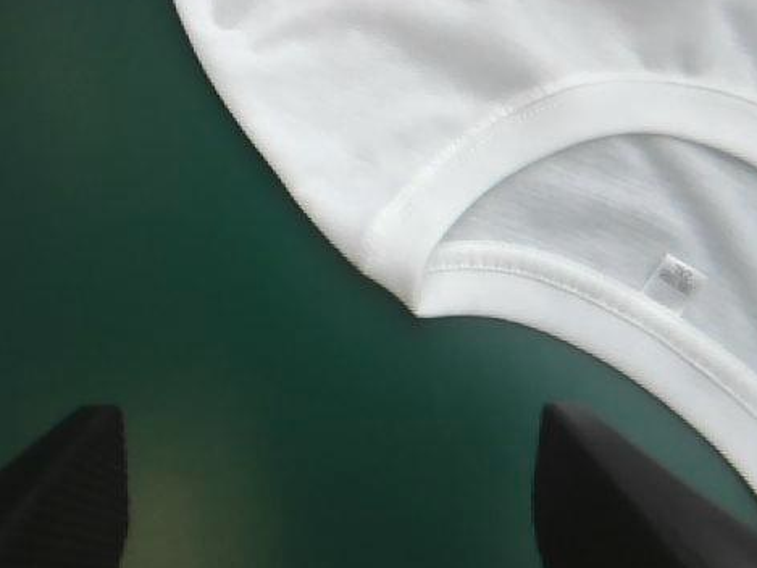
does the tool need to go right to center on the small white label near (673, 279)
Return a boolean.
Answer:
true
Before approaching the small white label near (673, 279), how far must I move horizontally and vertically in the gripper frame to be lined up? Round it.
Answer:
0.11 metres to the right and 0.03 metres down
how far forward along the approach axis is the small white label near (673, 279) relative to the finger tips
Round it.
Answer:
0.14 metres
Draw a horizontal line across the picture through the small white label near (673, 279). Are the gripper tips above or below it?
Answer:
below
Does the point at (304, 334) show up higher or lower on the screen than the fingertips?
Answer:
higher
